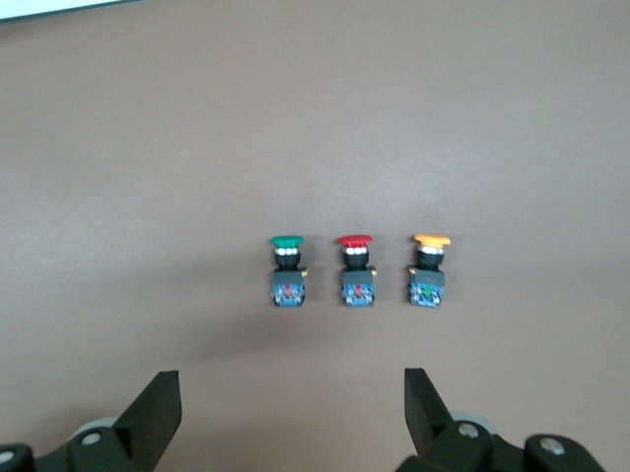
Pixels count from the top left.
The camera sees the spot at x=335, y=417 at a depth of 45.4cm.
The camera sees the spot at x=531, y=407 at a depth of 43.9cm.
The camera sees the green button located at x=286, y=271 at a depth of 42.6cm.
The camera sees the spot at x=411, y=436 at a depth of 13.8cm.
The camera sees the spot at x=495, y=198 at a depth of 43.1cm.
